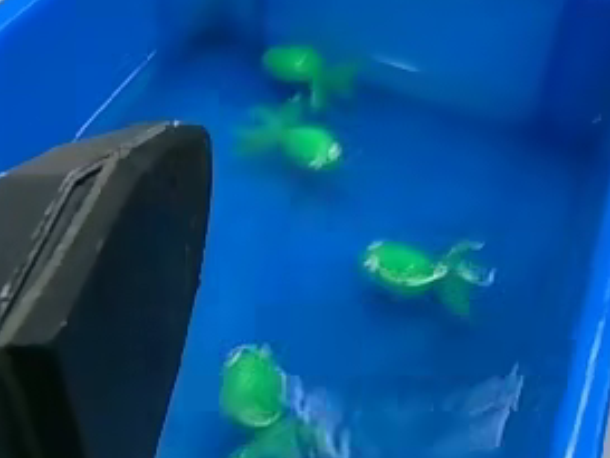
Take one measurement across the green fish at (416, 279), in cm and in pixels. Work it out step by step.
Physical span ~ 3.8 cm
Edge pixels: (372, 279), (492, 279)
Apparent span = 492 - 372 = 120 px
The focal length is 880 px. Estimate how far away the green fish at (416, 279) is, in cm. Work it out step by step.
Distance from the camera = focal length * physical span / apparent span = 880 * 3.8 / 120 = 27.9 cm
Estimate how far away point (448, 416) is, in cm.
23.4
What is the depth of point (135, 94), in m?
0.306
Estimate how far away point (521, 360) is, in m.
0.250
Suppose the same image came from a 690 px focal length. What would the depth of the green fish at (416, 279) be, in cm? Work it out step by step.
Distance from the camera = focal length * physical span / apparent span = 690 * 3.8 / 120 = 21.9 cm
